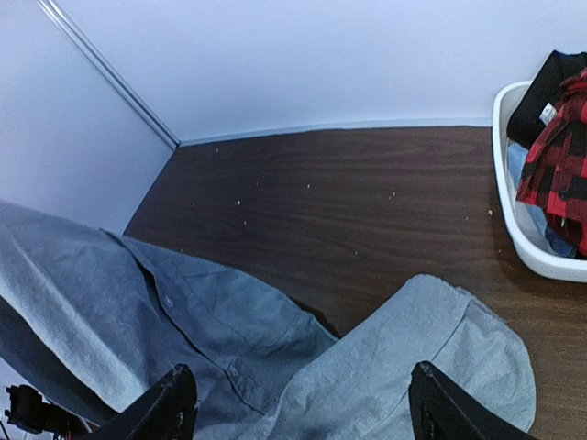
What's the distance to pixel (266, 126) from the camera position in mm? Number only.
667
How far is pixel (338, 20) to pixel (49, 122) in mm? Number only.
677
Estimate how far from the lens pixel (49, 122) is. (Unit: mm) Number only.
555
